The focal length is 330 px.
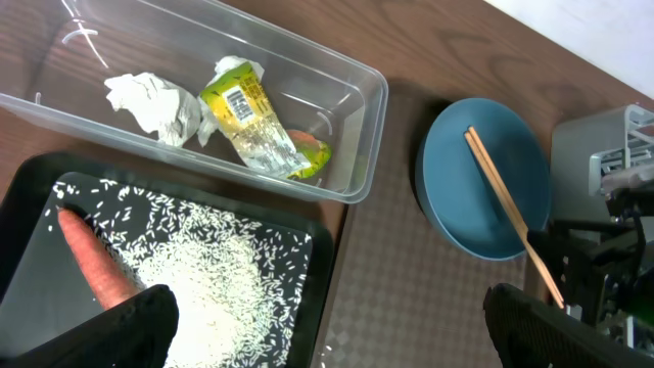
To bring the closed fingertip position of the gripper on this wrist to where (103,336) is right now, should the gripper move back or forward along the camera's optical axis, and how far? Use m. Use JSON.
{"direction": "back", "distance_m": 0.029}

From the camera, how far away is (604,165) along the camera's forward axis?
0.445 meters

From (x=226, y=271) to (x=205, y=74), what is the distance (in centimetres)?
20.9

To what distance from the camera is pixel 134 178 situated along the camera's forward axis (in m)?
0.315

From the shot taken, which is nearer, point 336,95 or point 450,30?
point 336,95

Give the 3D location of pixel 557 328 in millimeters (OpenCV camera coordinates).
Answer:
(47, 30, 68)

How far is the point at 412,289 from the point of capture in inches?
15.73

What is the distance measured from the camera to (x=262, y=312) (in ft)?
1.104

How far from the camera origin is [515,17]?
54.3 centimetres

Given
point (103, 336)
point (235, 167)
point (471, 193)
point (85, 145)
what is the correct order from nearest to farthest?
point (103, 336) → point (235, 167) → point (85, 145) → point (471, 193)

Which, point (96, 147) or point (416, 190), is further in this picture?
point (416, 190)

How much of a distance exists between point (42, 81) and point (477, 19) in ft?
1.851

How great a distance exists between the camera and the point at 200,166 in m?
0.310

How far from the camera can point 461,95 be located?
47.8 centimetres

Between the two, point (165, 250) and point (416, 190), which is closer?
point (165, 250)

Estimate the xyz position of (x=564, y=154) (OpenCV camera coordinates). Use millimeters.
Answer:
(356, -45, 498)

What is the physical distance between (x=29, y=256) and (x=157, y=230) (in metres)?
0.100

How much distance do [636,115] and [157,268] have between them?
624 mm

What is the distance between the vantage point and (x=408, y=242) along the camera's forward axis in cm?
40.8

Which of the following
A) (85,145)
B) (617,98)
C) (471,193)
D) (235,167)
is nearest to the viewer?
(235,167)

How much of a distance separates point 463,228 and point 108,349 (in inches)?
16.93

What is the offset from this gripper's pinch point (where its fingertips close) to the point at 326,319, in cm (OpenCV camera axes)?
(-0.2, 11.2, 26.3)

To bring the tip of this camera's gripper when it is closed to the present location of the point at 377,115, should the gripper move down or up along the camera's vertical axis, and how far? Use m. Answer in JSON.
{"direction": "up", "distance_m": 0.099}

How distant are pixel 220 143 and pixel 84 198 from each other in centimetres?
13.1

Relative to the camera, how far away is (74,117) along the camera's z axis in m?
0.238

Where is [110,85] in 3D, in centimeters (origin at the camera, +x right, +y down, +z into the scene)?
(-20.1, -9.1, 30.2)

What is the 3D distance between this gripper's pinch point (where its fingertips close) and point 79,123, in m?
0.246
